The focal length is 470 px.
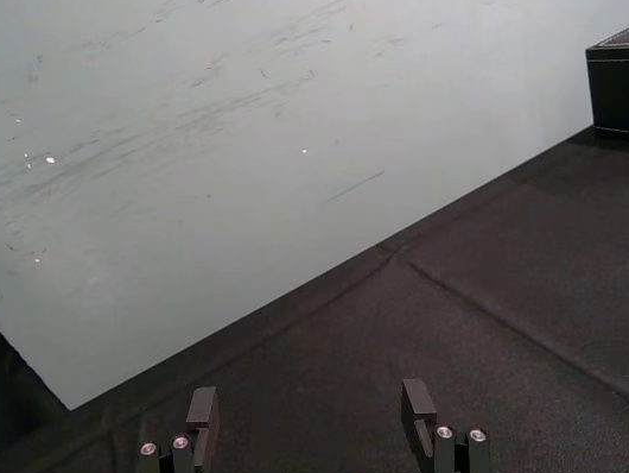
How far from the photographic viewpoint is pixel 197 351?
1.794 ft

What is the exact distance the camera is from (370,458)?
13.21 inches

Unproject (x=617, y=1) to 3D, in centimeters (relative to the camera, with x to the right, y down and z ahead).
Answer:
(49.4, -38.2, 77.1)

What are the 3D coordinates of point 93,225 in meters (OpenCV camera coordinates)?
(-0.300, -0.015, 0.624)

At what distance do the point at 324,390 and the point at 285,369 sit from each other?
6.0 centimetres

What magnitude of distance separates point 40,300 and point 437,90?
0.65 meters

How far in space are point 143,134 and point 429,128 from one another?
1.382 ft

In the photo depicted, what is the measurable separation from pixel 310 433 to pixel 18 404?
1.547 feet

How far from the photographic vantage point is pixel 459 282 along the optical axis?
0.47 m

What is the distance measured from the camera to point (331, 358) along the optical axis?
45.1 centimetres

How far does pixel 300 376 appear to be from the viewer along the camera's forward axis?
17.51 inches

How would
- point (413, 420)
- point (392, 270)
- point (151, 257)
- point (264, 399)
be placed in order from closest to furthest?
point (413, 420)
point (264, 399)
point (392, 270)
point (151, 257)

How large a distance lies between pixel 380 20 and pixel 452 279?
38.6cm

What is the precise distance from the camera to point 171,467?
14.7 cm

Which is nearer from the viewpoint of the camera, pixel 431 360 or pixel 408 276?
pixel 431 360

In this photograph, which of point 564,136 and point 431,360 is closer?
point 431,360

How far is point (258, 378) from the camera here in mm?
466

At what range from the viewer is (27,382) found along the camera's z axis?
646 mm

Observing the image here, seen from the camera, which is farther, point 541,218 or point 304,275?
point 304,275

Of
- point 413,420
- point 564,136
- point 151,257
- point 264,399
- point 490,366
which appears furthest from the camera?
point 564,136

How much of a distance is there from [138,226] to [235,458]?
14.37 inches

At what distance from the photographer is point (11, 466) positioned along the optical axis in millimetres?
487

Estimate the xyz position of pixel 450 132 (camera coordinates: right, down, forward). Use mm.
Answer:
(213, -164, 744)
